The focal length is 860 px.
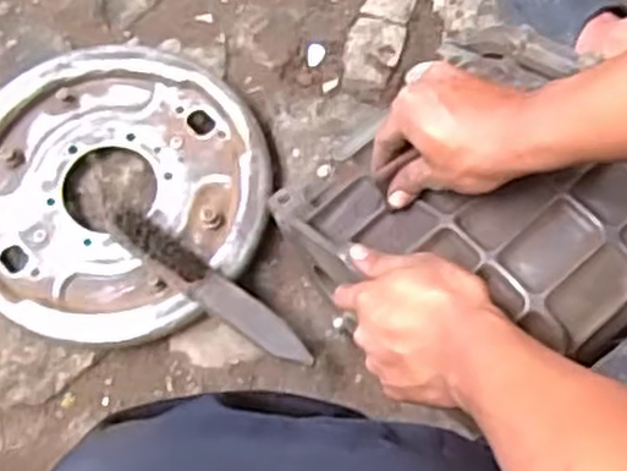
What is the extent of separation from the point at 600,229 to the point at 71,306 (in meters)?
0.463

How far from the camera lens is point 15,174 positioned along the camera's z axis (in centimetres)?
82.9

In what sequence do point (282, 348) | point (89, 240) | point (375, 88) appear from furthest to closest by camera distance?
point (375, 88) → point (89, 240) → point (282, 348)

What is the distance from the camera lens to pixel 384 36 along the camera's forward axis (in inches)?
35.94

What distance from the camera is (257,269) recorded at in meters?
0.818

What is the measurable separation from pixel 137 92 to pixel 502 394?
56.3 centimetres

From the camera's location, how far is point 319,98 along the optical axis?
889mm

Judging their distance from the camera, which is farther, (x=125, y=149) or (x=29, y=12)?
(x=29, y=12)

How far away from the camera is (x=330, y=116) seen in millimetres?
876

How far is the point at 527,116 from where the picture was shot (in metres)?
0.516

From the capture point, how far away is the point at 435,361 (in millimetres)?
522

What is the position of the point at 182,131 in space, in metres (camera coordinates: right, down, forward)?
(-0.127, -0.100, 0.840)

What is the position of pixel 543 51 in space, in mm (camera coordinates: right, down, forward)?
(180, -143, 676)

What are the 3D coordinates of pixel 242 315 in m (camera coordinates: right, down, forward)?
(-0.061, 0.069, 0.738)

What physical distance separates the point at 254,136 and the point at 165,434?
53.9 centimetres

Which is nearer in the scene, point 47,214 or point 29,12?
point 47,214

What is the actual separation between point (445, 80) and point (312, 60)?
361mm

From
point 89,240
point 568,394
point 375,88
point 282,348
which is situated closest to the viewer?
point 568,394

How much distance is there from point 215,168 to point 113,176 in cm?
10.8

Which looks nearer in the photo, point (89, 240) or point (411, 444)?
point (411, 444)

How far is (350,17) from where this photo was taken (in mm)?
932

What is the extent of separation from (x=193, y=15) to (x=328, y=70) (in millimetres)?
164

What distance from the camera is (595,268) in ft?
1.929
